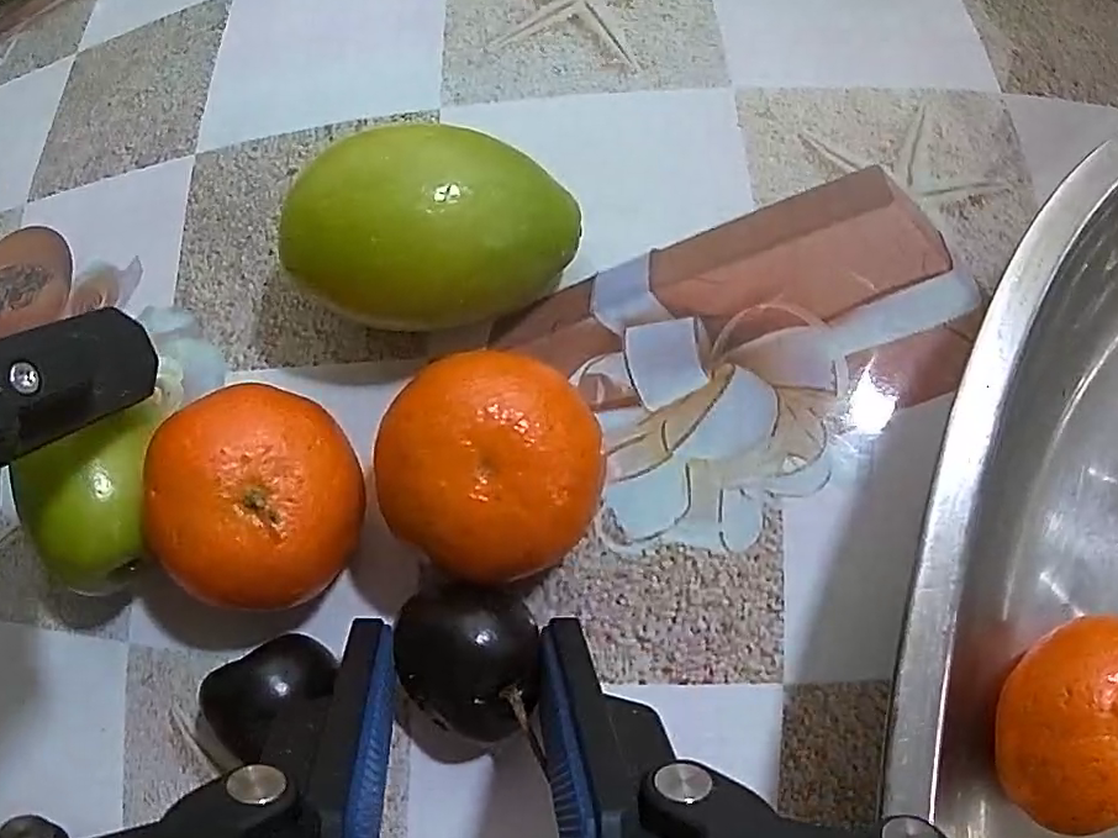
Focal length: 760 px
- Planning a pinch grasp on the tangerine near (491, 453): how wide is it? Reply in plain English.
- The width of the tangerine near (491, 453) is 3.5 cm.
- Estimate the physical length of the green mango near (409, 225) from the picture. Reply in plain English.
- The overall length of the green mango near (409, 225) works out to 5.4 cm.
